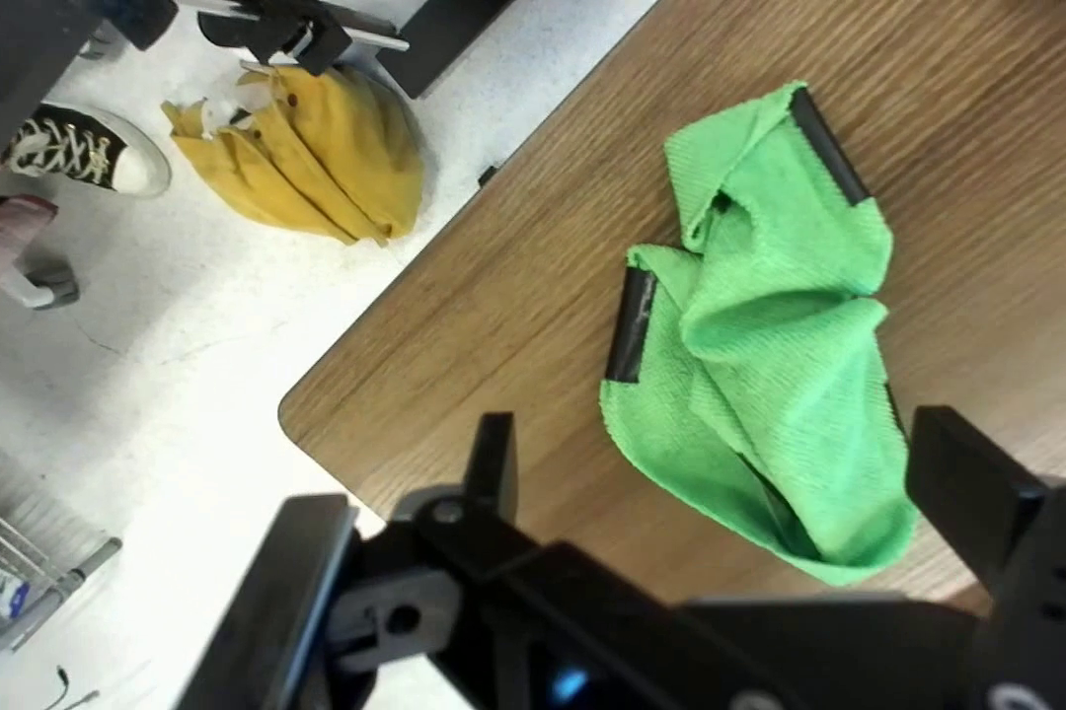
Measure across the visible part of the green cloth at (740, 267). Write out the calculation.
Physical size ≈ 18.2 cm
Edge pixels: (727, 110), (766, 548)
Size in pixels = √((766 − 727)² + (548 − 110)²) = 440 px
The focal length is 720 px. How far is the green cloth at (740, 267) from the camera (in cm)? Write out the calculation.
Depth = focal length × physical size ÷ size in pixels = 720 × 18.2 ÷ 440 = 29.8 cm
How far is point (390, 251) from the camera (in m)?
1.04
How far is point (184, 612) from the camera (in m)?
1.33
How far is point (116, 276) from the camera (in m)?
1.10
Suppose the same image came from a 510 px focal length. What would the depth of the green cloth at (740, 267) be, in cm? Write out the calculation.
Depth = focal length × physical size ÷ size in pixels = 510 × 18.2 ÷ 440 = 21.1 cm
